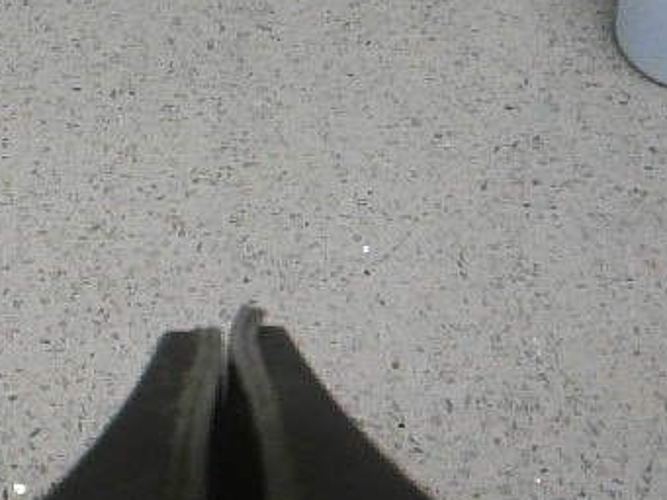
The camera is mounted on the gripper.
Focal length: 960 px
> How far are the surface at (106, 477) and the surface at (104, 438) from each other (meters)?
0.008 m
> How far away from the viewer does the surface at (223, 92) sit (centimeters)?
35.6 cm
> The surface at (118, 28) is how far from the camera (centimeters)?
36.4 cm
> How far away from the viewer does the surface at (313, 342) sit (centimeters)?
31.2 cm
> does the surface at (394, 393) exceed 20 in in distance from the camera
no
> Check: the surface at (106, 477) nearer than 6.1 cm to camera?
no
